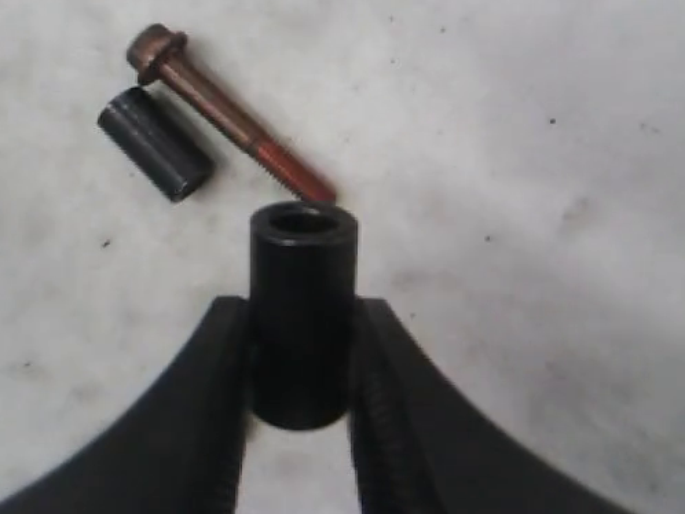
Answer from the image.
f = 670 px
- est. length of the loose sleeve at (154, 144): 34 mm
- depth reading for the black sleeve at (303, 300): 105 mm
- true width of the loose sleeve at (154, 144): 17 mm
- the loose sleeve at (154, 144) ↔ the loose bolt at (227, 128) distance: 21 mm
